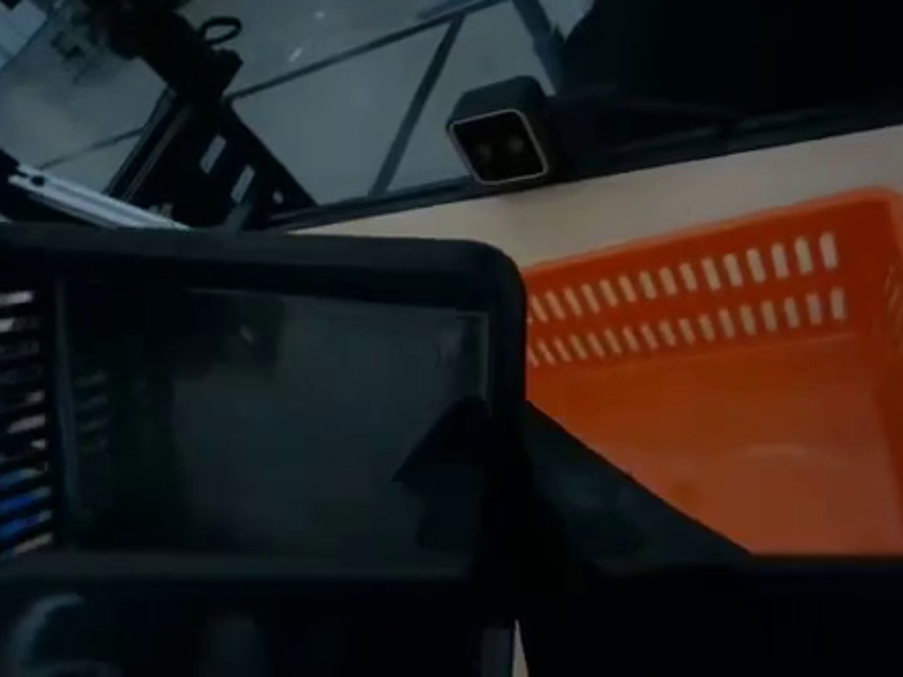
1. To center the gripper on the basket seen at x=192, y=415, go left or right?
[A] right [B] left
[B]
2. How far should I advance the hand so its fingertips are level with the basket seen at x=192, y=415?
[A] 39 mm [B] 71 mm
[A]
